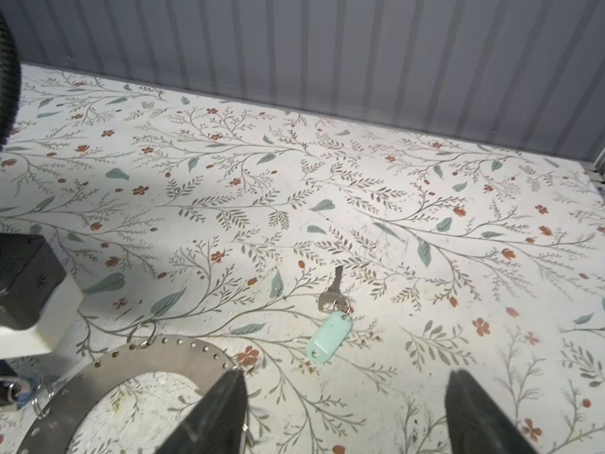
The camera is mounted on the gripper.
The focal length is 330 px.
how far r the fingers from the metal key
Tell me briefly. Answer: 219 mm, roughly.
